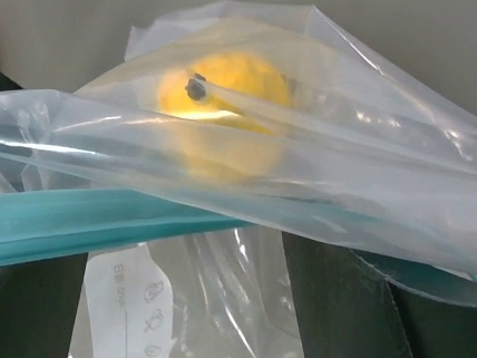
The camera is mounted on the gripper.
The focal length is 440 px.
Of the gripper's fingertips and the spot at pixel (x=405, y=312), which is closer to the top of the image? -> the gripper's fingertips
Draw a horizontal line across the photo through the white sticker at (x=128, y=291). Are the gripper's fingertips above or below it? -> above
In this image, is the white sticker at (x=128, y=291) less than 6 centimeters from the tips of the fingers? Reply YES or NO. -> NO
